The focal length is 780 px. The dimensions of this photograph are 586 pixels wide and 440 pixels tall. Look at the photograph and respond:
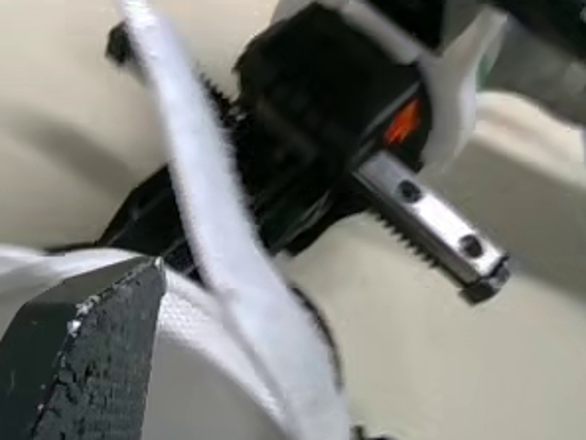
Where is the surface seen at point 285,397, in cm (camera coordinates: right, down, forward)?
(-0.1, 2.6, 11.2)

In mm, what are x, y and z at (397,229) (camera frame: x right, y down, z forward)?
(26, 3, 193)

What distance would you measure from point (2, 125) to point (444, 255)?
0.146 metres

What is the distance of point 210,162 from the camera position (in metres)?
0.107

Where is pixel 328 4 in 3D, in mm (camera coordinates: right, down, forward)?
(9, -54, 197)

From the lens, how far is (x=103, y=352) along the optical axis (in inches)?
3.25

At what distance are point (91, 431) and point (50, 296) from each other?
0.015 meters

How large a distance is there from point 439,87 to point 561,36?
49 millimetres

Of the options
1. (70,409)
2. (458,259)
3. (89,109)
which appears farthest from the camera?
(89,109)

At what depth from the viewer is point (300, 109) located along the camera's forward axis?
18.6 cm

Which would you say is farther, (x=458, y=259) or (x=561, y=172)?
(x=561, y=172)

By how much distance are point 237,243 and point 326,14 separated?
0.105 metres

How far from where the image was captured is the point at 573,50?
0.500 ft

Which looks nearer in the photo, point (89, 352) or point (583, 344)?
point (89, 352)

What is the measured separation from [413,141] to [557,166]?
162 mm

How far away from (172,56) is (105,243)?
0.257ft

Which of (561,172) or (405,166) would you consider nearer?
(405,166)

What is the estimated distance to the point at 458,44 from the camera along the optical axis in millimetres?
182

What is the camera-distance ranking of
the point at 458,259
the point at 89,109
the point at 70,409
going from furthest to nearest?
1. the point at 89,109
2. the point at 458,259
3. the point at 70,409

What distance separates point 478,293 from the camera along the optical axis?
0.616 feet

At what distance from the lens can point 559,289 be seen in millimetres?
291

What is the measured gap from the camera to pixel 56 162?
242mm

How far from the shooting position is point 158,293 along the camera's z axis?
10.7cm
